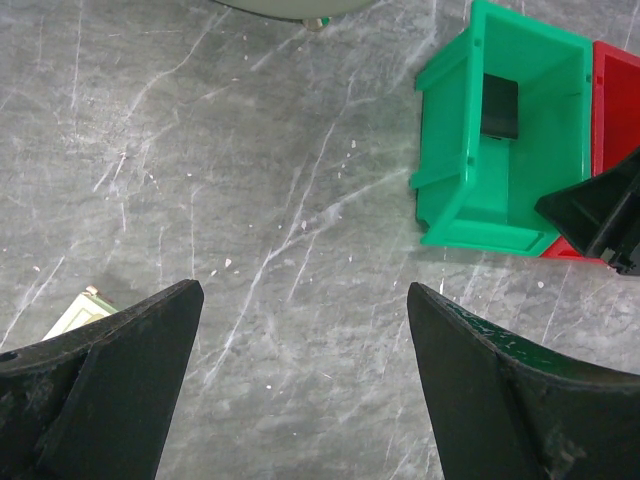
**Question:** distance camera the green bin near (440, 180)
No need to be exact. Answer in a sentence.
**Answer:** It's about 0.30 metres away.

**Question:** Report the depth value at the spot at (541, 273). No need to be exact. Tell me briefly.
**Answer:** Estimated at 0.39 metres.

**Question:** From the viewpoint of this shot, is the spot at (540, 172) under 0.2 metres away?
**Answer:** No.

